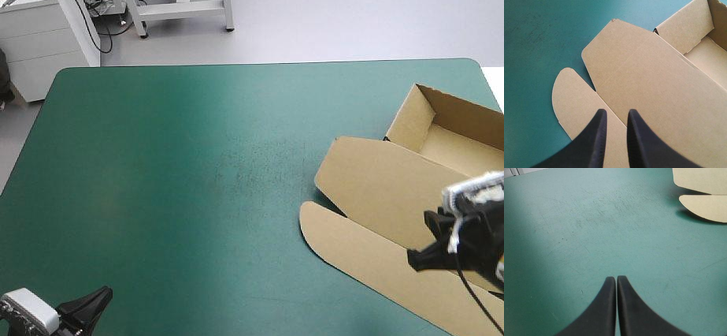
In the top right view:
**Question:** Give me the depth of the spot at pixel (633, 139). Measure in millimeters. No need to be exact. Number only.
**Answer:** 93

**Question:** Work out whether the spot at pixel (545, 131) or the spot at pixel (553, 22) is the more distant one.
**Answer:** spot at pixel (553, 22)

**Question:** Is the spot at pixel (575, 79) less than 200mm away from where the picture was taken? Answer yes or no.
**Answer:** no

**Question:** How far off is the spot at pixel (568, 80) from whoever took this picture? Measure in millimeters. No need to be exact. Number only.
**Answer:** 395

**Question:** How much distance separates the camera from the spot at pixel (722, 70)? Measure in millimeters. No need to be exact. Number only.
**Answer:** 444

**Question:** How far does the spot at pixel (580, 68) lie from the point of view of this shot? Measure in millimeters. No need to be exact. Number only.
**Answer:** 426

